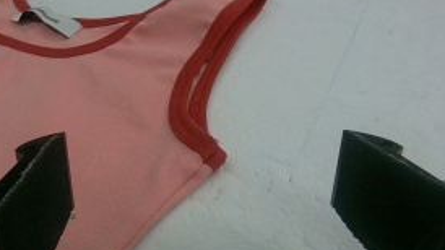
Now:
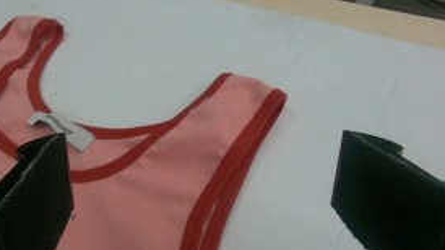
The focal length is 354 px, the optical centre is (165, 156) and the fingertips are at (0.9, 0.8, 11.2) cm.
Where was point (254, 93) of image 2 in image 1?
out of view
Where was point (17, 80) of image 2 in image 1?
out of view
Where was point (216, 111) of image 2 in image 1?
out of view
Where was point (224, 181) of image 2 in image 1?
[214, 43]
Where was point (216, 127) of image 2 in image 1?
out of view
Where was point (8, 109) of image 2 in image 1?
out of view
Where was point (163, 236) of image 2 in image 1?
[152, 90]
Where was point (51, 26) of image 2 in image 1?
out of view
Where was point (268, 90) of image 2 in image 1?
out of view
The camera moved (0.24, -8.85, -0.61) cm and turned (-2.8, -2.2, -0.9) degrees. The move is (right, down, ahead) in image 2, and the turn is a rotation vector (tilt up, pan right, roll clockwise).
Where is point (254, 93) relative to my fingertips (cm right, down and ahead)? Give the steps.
Match in image 1: out of view, so can't triangulate
Depth ≈ 23.4 cm
Right of the camera = (x − centre x) × depth ÷ focal length = (254 − 165) × 23.4 ÷ 354 = 5.9 cm
Down from the camera = (y − centre y) × depth ÷ focal length = (93 − 156) × 23.4 ÷ 354 = -4.2 cm
Offset = (right, down, depth) − fingertips = (5.9, -4.2, 23.4) − (0.9, 0.8, 11.2) = (5.0, -5.0, 12.2) cm
Is that point where the fingertips would close? no
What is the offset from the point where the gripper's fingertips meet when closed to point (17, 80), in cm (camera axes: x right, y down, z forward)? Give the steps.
Match in image 1: out of view, so can't triangulate
Depth ≈ 28.8 cm
Right of the camera ≈ -12.2 cm
Down from the camera ≈ -6.3 cm
Offset = (right, down, depth) − fingertips = (-12.2, -6.3, 28.8) − (0.9, 0.8, 11.2) = (-13.1, -7.1, 17.6) cm
Is that point where the fingertips would close? no
